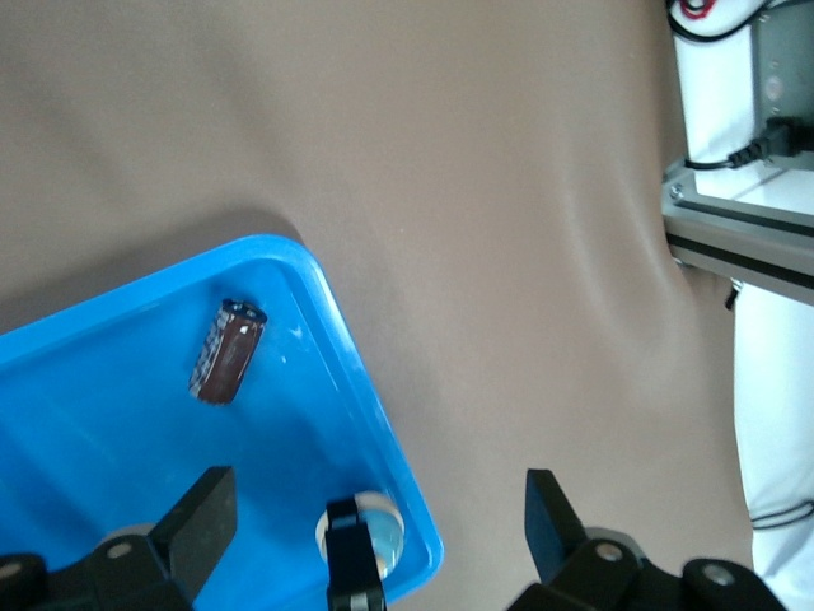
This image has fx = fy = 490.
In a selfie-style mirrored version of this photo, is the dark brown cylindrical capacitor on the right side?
Yes
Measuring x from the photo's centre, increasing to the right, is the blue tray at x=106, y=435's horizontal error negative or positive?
Negative
